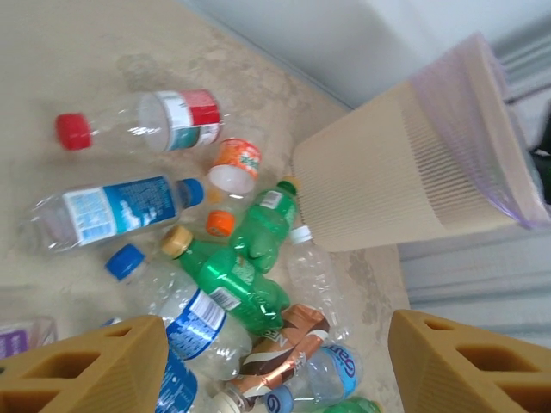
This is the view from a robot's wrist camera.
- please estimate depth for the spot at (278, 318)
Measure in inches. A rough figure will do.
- It's 15 in away.
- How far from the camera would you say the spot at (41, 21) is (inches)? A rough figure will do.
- Around 13 in.
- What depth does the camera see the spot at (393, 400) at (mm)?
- It's 593 mm away.
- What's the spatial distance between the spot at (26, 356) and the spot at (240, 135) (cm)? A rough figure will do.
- Close to 39 cm.
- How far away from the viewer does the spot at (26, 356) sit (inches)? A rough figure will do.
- Around 3 in.
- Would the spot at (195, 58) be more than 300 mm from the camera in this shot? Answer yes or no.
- Yes
